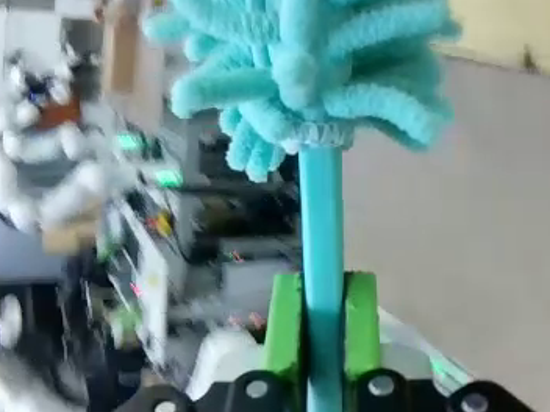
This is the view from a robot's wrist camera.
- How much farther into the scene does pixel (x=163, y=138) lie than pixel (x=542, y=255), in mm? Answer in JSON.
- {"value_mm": 1841}
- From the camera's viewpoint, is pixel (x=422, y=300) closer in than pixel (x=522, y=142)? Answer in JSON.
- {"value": false}
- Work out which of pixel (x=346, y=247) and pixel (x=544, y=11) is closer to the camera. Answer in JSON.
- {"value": "pixel (x=544, y=11)"}
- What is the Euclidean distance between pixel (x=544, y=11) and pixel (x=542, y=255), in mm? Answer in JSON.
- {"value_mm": 464}
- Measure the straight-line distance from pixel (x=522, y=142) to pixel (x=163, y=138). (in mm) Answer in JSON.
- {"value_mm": 2009}
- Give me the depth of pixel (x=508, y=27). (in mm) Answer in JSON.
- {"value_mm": 276}
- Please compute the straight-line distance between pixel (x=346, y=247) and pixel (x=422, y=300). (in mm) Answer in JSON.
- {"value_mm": 213}
